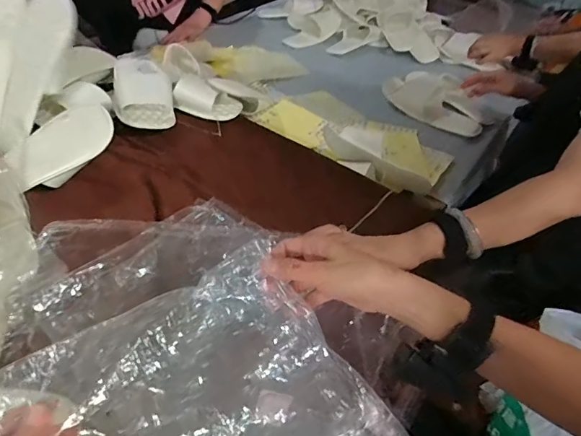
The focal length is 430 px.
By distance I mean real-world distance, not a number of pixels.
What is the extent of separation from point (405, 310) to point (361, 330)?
10.9 centimetres

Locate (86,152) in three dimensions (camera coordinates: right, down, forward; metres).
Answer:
(-0.312, -0.100, 0.656)

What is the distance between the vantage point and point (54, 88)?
2.224 feet

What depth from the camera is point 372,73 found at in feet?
4.528

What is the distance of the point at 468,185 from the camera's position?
3.489 feet

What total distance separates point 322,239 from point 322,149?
576 mm

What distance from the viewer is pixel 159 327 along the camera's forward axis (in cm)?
39.2

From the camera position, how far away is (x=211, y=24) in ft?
4.758

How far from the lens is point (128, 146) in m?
0.734

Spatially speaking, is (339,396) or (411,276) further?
(339,396)

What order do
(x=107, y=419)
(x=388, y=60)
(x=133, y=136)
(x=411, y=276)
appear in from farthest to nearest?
(x=388, y=60) → (x=133, y=136) → (x=411, y=276) → (x=107, y=419)

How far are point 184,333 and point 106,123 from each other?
0.408m

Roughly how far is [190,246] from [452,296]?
337 mm

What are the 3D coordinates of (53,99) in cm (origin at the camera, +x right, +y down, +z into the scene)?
(-39.5, -19.6, 71.5)

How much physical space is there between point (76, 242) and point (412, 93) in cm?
93.8

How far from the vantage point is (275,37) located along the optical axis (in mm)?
1432

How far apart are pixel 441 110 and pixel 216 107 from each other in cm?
59.8

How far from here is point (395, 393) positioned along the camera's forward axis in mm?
460

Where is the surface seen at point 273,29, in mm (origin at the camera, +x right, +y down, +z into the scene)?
(-56, -641, 1461)

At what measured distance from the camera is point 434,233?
1.690 feet

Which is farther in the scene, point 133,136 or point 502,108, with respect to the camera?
point 502,108

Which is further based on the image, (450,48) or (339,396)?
(450,48)

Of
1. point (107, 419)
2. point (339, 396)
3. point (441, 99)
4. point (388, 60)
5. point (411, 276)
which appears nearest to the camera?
point (107, 419)
